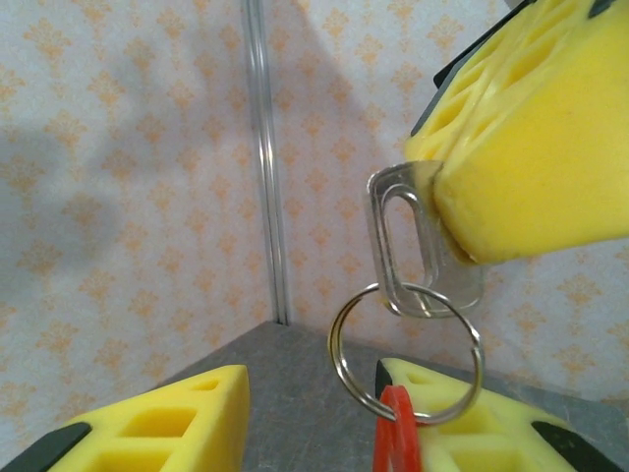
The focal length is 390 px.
Operator: Is the red tag at [396, 447] to the gripper's left or to its right?
Robot: right
